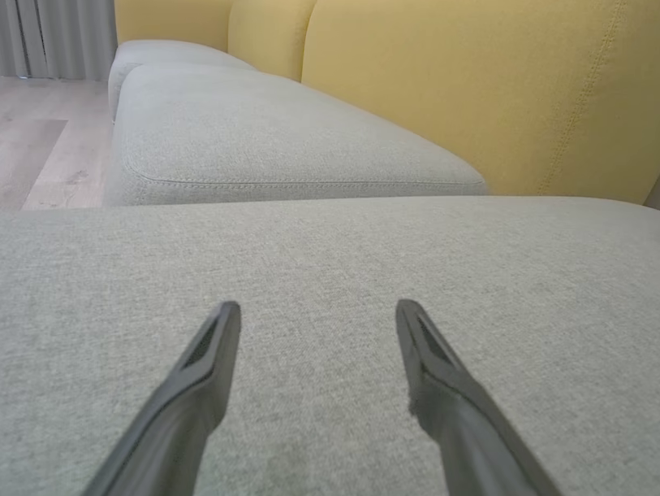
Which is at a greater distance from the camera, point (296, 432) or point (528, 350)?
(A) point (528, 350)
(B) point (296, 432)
A
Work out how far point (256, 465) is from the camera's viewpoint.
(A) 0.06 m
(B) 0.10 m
B
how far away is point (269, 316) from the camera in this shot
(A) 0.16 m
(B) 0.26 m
A
